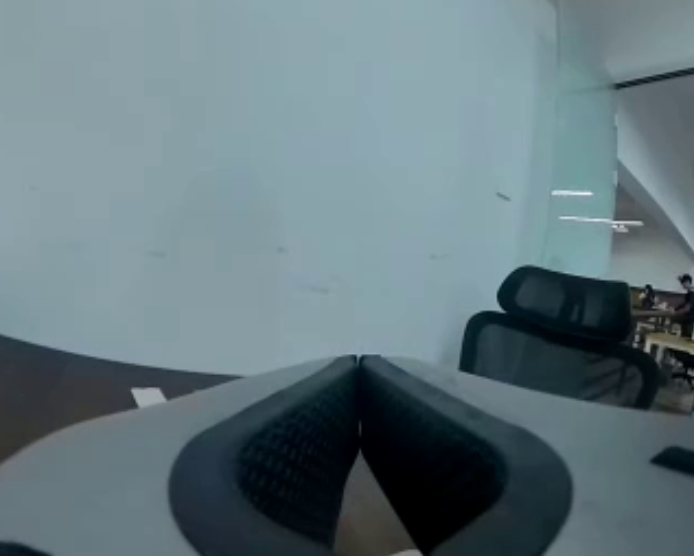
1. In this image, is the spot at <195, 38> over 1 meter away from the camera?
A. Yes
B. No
B.
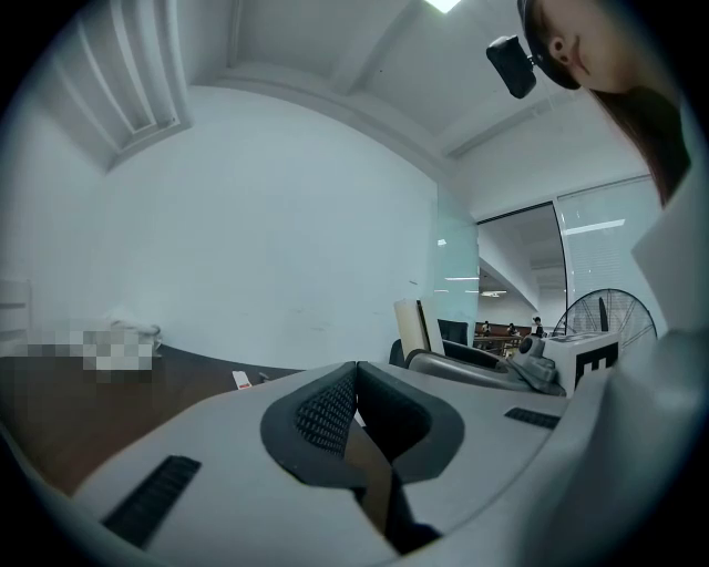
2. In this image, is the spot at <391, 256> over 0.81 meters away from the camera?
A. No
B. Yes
B.
